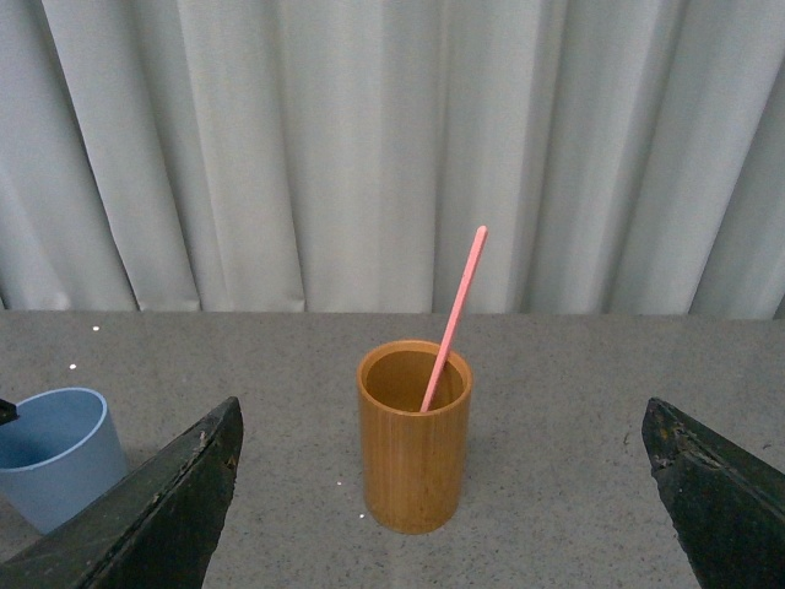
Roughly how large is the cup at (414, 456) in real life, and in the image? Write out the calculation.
True size ≈ 14.8 cm
Edges: (414, 340), (414, 533)
Size in pixels = 533 - 340 = 193 px
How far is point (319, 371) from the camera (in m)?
0.55
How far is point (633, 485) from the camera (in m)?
0.42
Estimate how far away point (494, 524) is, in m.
0.39
